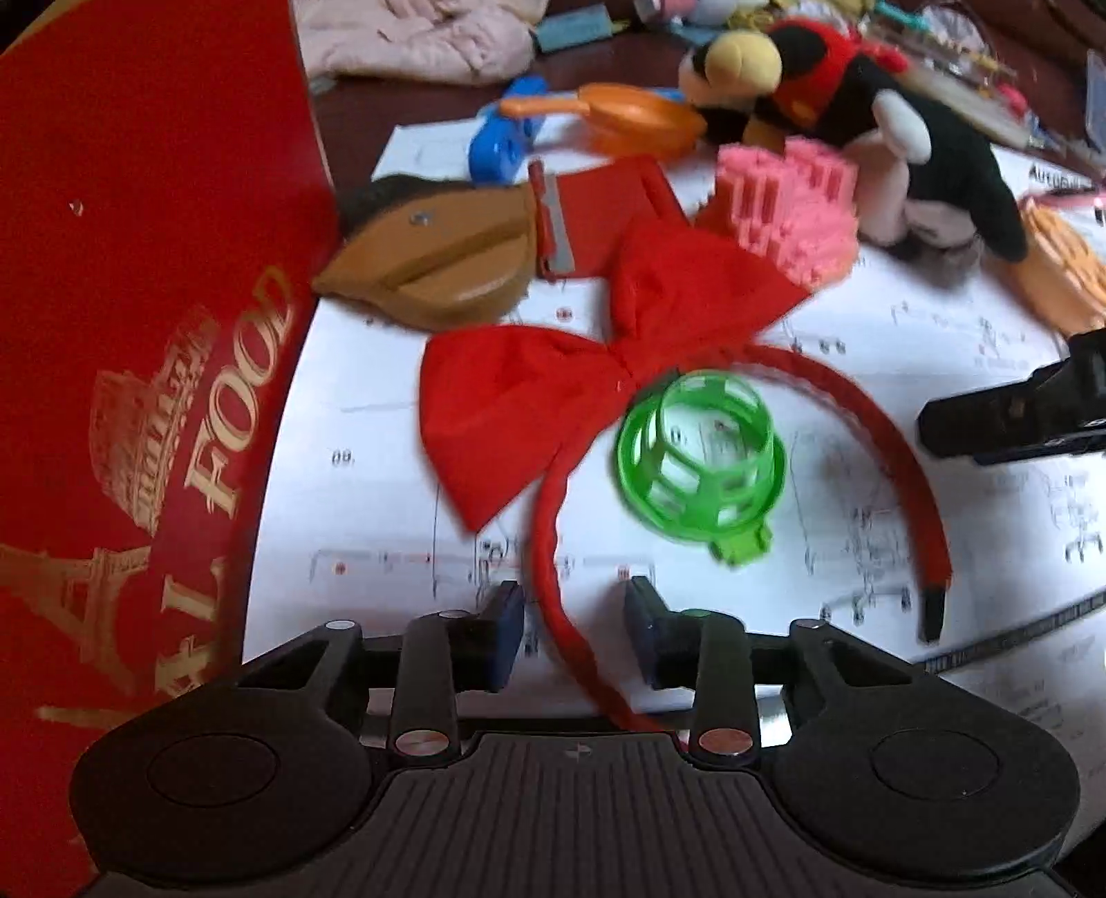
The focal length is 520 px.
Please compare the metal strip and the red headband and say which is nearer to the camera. the red headband
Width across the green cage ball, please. 6.6 centimeters
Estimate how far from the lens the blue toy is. 26.1 centimeters
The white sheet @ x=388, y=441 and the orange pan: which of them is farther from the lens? the orange pan
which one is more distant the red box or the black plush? the black plush
